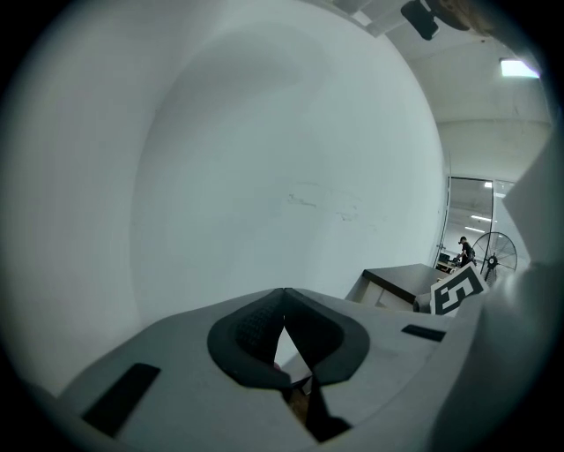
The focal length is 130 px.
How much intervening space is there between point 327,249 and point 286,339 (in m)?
0.28

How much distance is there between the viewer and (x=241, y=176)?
0.652 ft

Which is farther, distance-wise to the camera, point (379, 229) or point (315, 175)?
point (379, 229)

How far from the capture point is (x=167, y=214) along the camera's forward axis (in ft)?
0.55

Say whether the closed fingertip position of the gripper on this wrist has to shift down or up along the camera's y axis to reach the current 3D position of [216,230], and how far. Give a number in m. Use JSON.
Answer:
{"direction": "up", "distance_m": 0.045}

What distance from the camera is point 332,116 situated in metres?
0.23

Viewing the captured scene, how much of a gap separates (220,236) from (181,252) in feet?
0.24

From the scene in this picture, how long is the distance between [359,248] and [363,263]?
0.225 feet

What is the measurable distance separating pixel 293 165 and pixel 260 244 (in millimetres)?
155

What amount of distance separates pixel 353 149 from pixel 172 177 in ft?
1.22

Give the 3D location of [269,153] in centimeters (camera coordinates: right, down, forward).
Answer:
(-2.1, -12.1, 20.6)

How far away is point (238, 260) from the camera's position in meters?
0.23

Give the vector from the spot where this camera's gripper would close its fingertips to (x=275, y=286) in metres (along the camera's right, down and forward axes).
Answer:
(-0.022, 0.075, 0.155)

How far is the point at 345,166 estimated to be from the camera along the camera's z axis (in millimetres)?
274

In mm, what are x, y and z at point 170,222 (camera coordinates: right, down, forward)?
(-171, -5, 170)

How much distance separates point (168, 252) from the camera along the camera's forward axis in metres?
0.17

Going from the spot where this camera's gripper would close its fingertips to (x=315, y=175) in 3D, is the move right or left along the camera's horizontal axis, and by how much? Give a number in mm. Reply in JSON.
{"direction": "right", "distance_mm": 59}

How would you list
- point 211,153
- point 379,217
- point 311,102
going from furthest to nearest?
point 379,217
point 311,102
point 211,153

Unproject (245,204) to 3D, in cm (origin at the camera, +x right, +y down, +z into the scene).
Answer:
(-6.0, -3.4, 21.1)

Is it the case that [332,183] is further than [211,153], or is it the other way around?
[332,183]

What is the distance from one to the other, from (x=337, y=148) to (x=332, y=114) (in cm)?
8.1

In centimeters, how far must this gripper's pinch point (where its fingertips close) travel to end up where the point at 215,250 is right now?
15.3

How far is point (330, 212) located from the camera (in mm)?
286

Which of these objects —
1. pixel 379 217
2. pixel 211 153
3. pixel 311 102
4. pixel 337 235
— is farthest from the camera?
pixel 379 217

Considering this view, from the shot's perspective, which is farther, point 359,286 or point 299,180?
point 359,286

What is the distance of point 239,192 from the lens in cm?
20.3

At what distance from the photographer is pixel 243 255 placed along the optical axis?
227 millimetres
